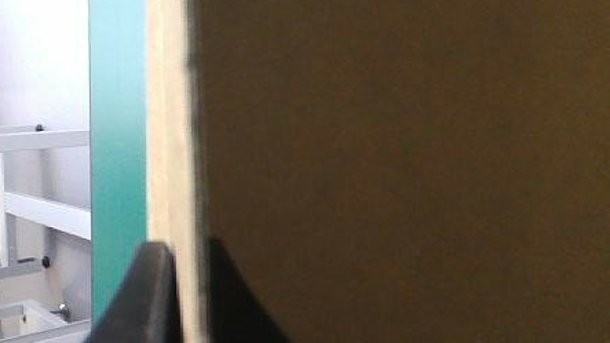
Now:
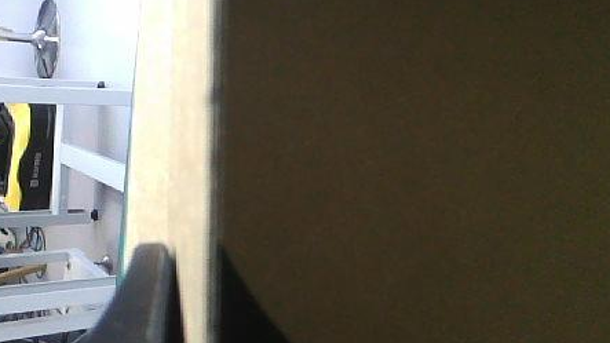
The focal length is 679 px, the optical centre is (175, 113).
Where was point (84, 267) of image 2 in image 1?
[41, 318]
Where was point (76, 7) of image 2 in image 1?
[5, 51]
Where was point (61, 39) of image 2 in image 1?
out of view
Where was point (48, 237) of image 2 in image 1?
out of view
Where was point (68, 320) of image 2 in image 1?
out of view
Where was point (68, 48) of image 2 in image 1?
[0, 94]
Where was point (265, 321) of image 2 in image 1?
on the gripper
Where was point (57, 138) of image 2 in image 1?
out of view
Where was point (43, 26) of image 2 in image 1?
out of view
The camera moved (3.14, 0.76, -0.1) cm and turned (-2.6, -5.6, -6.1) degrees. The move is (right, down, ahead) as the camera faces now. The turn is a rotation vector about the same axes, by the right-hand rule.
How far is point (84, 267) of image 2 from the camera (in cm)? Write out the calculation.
Same point in image 1: (41, 318)
Lens distortion: small
With the camera's turn undone = (41, 318) rotated by (2.6, 5.6, 6.1) degrees = (91, 271)
Disparity in x = 91 - 84 = 7 px, too small to triangulate
Estimated depth ≈ 313.8 cm
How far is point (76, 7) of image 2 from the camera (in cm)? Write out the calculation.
Same point in image 1: (5, 51)
Lens distortion: small
With the camera's turn undone = (5, 51) rotated by (2.6, 5.6, 6.1) degrees = (82, 7)
Disparity in x = 82 - 76 = 6 px, too small to triangulate
Estimated depth ≈ 322.8 cm
